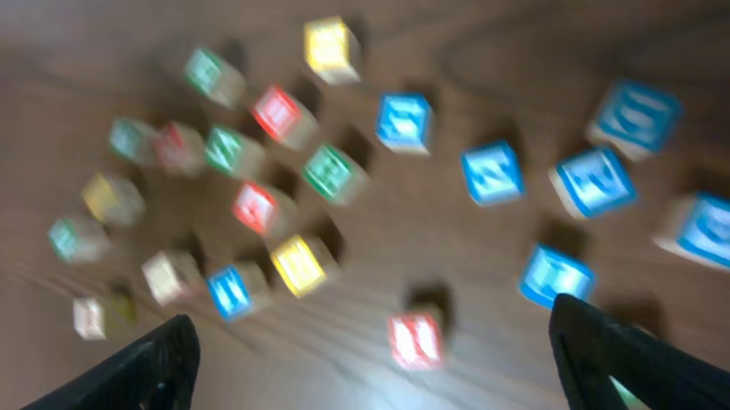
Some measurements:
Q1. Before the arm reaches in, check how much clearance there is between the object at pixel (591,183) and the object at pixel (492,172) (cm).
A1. 1.6

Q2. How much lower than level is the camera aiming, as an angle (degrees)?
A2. 71

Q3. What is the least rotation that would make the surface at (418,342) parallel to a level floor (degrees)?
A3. 3

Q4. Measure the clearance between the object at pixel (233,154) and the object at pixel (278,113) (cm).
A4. 1.7

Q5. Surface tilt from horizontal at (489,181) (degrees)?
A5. 1

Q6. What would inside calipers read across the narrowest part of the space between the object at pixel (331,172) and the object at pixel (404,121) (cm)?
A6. 2.4

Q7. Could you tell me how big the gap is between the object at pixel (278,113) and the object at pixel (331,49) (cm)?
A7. 2.5

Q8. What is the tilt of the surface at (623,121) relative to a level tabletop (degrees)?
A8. 2

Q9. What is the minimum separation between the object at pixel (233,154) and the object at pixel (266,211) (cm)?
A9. 1.5

